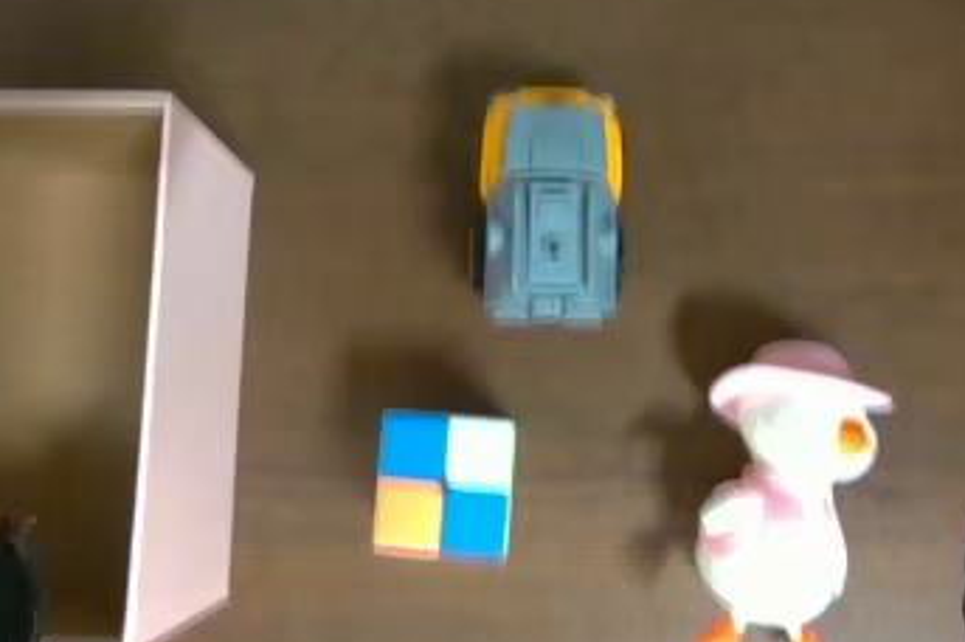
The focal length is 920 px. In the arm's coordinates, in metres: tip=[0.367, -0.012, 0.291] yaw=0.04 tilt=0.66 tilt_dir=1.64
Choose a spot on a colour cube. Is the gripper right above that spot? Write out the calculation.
Colour cube: pixel (445, 451)
Spot straight below the gripper: (491, 482)
Error right in the picture ≈ -0.018 m
Error up in the picture ≈ 0.011 m
Picture right, in the arm's axes = (cos(yaw), sin(yaw)) = (cos(0.04), sin(0.04)) = (0.999, 0.040)
Picture up, in the arm's axes = (-sin(yaw), cos(yaw)) = (-0.040, 0.999)
Move = error right · picture right + error up · picture up = -0.018 · (0.999, 0.040) + 0.011 · (-0.040, 0.999) = (-0.018, 0.010) m
New position = tip + move = (0.367, -0.012) + (-0.018, 0.010) = (0.349, -0.002) m
Length of the move = √((-0.018)² + 0.010²) = 0.021 m
Lined up (within 0.02 m)? 0.021 ≥ 0.02, so no
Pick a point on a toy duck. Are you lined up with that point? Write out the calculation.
Toy duck: pixel (772, 553)
Spot straight below the gripper: (491, 482)
Error right in the picture ≈ 0.103 m
Error up in the picture ≈ -0.024 m
Picture right, in the arm's axes = (cos(yaw), sin(yaw)) = (cos(0.04), sin(0.04)) = (0.999, 0.040)
Picture up, in the arm's axes = (-sin(yaw), cos(yaw)) = (-0.040, 0.999)
Move = error right · picture right + error up · picture up = 0.103 · (0.999, 0.040) + (-0.024) · (-0.040, 0.999) = (0.104, -0.020) m
New position = tip + move = (0.367, -0.012) + (0.104, -0.020) = (0.471, -0.032) m
Length of the move = √(0.104² + (-0.020)²) = 0.106 m
Lined up (within 0.02 m)? 0.106 ≥ 0.02, so no
